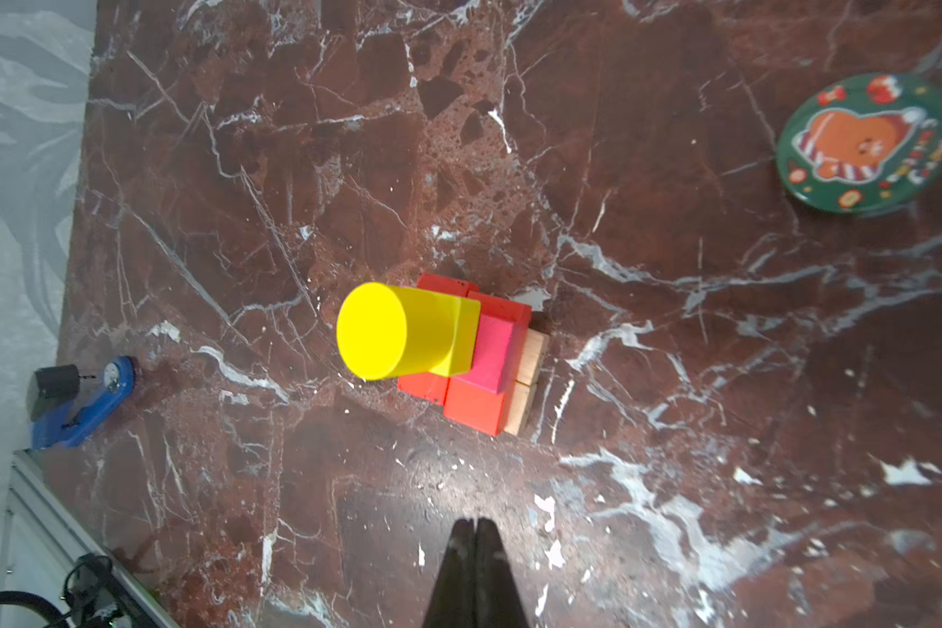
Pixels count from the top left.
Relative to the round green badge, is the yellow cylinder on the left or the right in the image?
Left
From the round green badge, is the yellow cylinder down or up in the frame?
Down
